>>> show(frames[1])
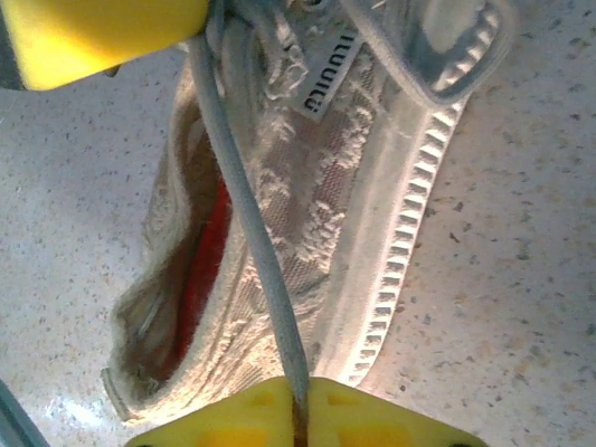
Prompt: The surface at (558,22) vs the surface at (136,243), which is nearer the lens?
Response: The surface at (558,22)

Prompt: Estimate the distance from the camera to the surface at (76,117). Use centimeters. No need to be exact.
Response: Roughly 28 centimetres

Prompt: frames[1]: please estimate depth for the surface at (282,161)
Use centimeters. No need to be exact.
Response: Roughly 11 centimetres

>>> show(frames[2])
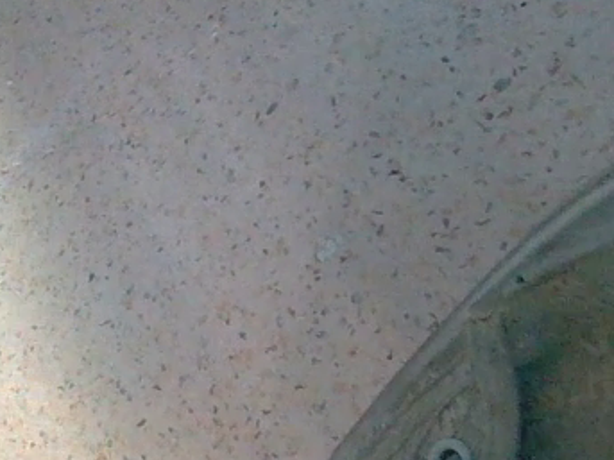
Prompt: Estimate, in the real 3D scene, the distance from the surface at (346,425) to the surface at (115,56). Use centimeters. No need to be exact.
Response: Roughly 22 centimetres

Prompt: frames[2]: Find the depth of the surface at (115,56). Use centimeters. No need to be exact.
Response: Roughly 33 centimetres

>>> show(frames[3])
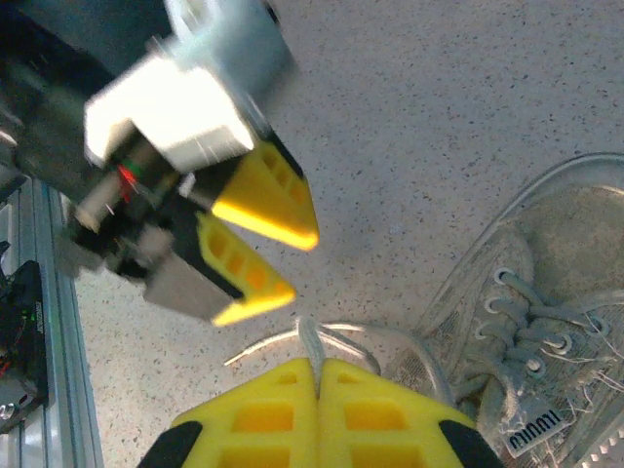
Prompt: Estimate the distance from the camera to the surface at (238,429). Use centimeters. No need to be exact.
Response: Roughly 7 centimetres

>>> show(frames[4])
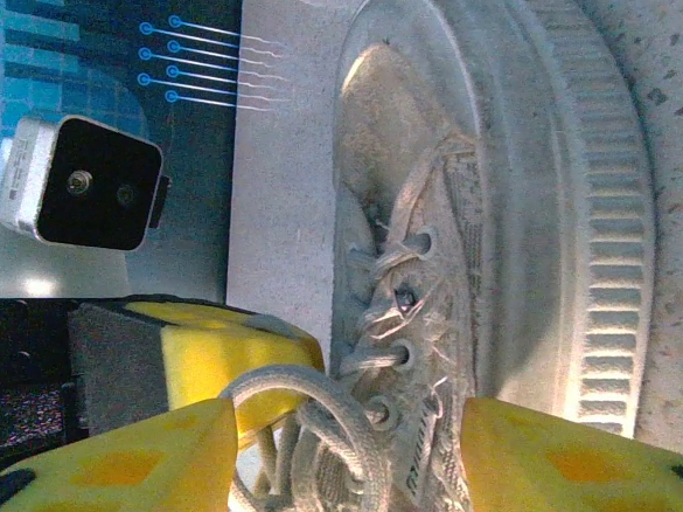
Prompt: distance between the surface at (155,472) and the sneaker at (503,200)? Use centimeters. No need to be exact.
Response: Roughly 8 centimetres

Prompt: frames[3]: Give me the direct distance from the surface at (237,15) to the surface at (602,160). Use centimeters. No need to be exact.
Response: Roughly 18 centimetres

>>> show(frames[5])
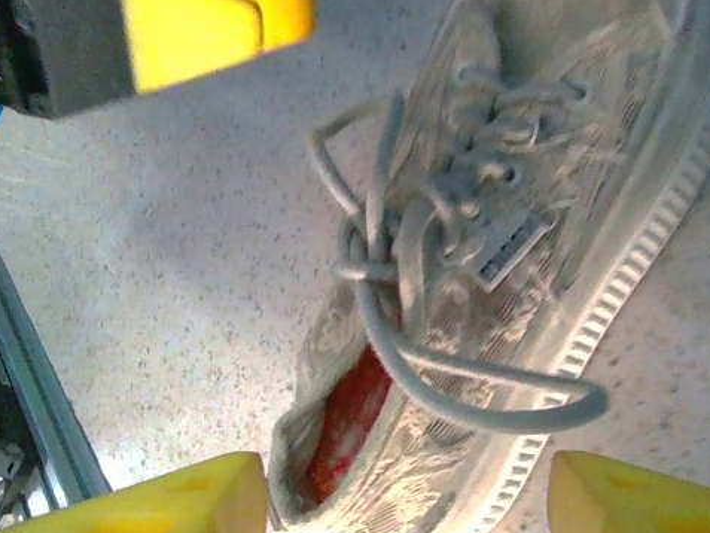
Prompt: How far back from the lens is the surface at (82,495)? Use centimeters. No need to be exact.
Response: Roughly 38 centimetres

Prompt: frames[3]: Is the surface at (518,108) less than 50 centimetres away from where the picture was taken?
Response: Yes

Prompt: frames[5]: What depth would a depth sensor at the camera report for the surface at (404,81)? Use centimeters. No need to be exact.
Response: Roughly 27 centimetres

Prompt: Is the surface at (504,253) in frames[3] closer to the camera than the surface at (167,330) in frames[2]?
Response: Yes

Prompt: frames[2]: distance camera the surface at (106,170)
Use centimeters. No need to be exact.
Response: Roughly 31 centimetres

